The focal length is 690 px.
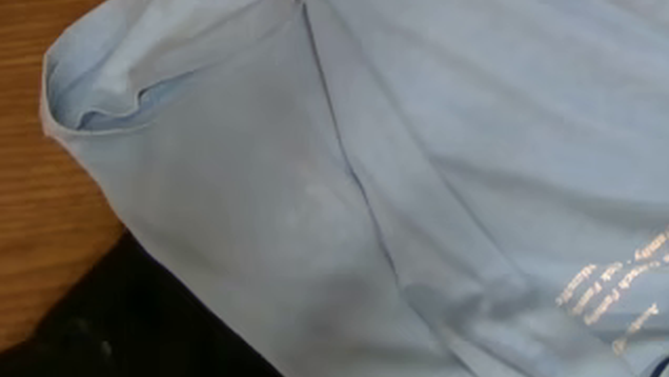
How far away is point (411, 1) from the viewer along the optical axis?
322mm

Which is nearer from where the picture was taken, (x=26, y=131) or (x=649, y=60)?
(x=649, y=60)

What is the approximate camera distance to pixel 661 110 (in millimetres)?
312

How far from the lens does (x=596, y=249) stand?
1.042 feet

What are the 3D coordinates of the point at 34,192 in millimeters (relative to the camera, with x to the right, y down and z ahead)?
(-138, 1, 342)

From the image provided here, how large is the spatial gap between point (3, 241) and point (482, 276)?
22.4 centimetres

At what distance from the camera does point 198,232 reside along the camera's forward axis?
0.327 meters

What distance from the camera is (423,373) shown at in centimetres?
31.6

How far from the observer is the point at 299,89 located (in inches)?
12.94

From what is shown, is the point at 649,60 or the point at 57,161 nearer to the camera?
the point at 649,60

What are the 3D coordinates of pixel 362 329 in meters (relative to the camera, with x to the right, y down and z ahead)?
(0.014, 0.063, 0.318)

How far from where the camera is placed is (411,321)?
320 mm

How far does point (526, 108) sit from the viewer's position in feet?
1.044

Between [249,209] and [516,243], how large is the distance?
0.415 ft

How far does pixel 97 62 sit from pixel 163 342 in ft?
0.428

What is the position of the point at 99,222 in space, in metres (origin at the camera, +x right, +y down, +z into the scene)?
(-0.108, 0.015, 0.340)

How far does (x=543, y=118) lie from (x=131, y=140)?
193 mm

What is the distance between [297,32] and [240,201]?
0.084 m

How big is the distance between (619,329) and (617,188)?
0.067 meters

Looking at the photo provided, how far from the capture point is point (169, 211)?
0.328 metres
